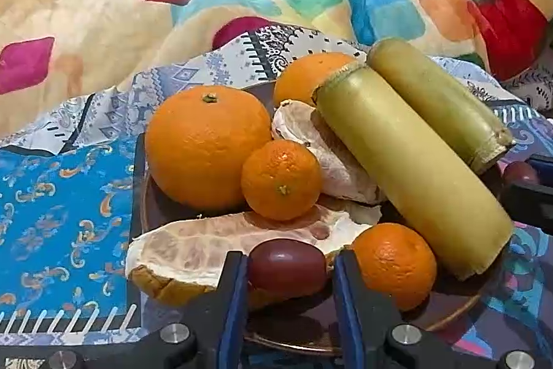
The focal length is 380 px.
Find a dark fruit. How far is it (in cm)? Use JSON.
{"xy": [285, 268], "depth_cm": 11.7}
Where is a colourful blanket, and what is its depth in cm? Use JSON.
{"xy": [63, 24], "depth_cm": 42.8}
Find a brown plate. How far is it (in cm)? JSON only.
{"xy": [298, 326], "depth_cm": 13.7}
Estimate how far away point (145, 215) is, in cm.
17.4
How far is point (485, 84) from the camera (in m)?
0.287
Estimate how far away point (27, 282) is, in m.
0.159
